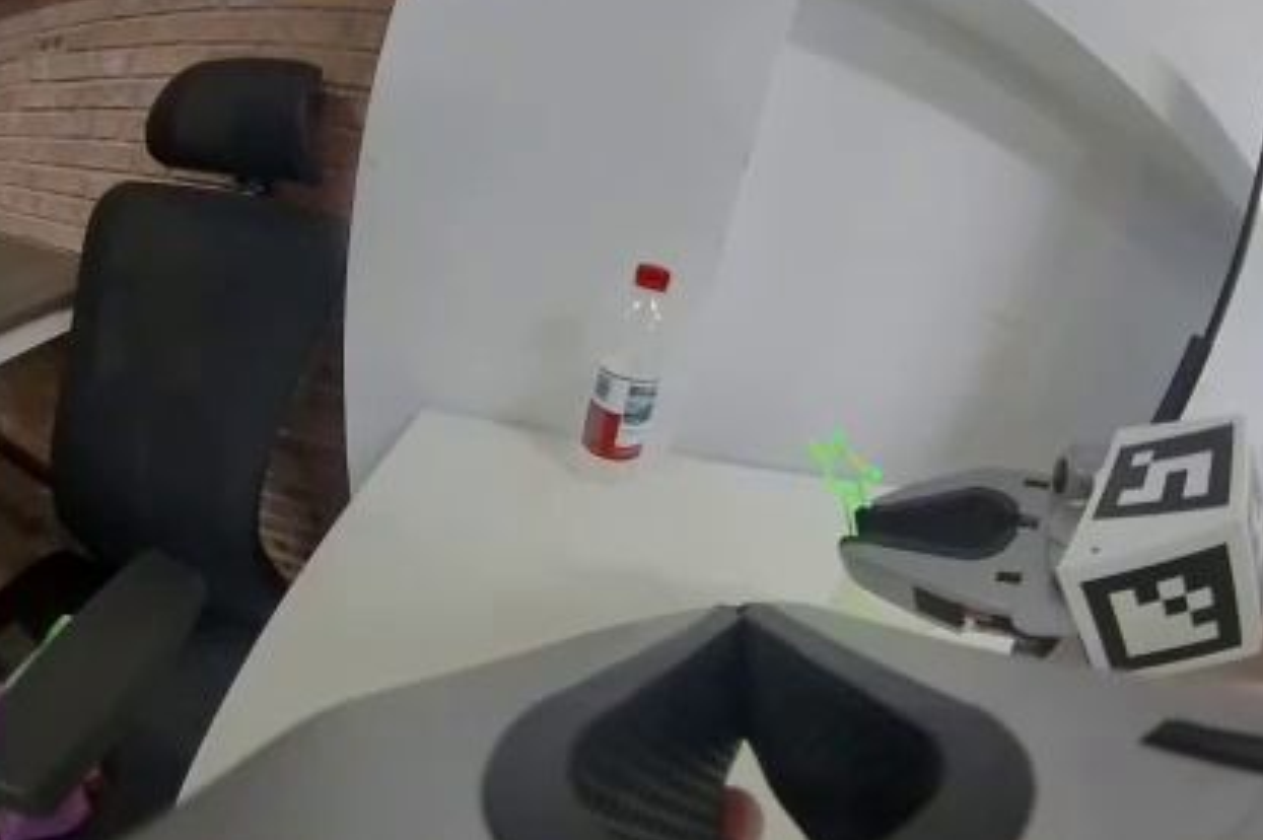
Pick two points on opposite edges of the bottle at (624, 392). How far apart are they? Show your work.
Physical size ≈ 20.6 cm
Endpoints: (608, 474), (649, 265)
Size in pixels = sqrt((649 - 608)^2 + (474 - 265)^2) = 213 px
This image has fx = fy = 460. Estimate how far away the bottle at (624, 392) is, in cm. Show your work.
Distance from the camera = focal length * physical size / size in pixels = 460 * 20.6 / 213 = 44.5 cm
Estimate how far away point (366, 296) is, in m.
0.44
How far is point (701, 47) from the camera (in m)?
0.38
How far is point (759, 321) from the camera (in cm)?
67.6
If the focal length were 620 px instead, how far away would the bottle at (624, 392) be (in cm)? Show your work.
Distance from the camera = focal length * physical size / size in pixels = 620 * 20.6 / 213 = 60.0 cm
